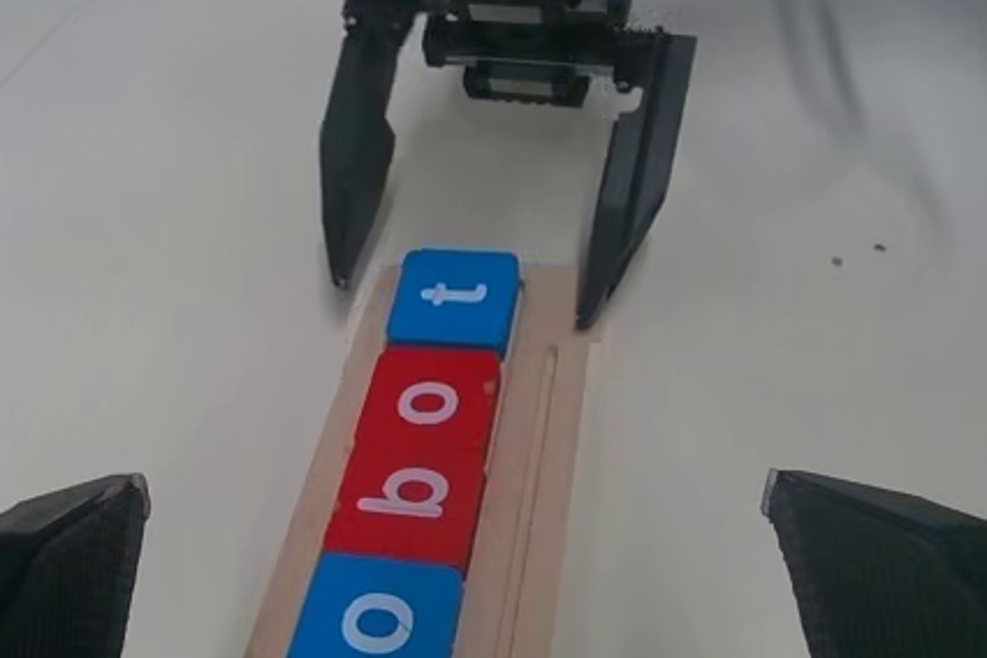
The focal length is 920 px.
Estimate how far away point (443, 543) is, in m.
0.191
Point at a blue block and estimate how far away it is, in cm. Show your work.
Location: (376, 626)
Edge pixels: (302, 615), (452, 643)
Span in the image = sqrt((452 - 302)**2 + (643 - 615)**2) = 153 px
Physical span ~ 3.1 cm
Distance from the camera = focal length * physical span / span in the image = 920 * 3.1 / 153 = 18.6 cm
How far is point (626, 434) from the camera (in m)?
0.213
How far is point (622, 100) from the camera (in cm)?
30.3
